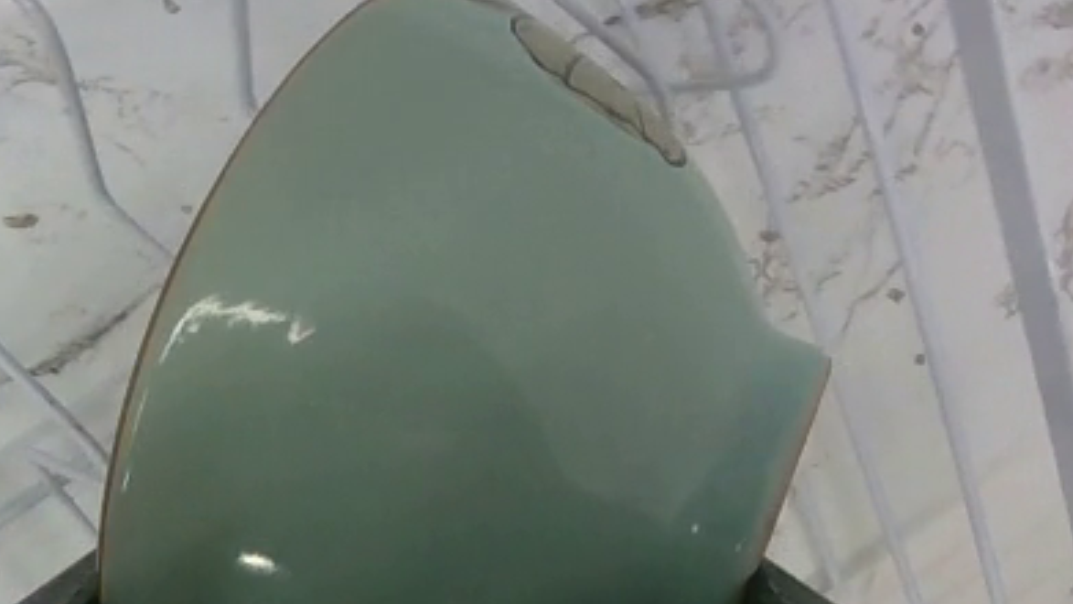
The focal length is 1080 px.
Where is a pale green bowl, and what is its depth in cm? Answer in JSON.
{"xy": [465, 421], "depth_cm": 11.4}
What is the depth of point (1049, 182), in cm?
34.7
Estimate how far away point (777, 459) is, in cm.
12.7
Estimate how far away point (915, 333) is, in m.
0.35
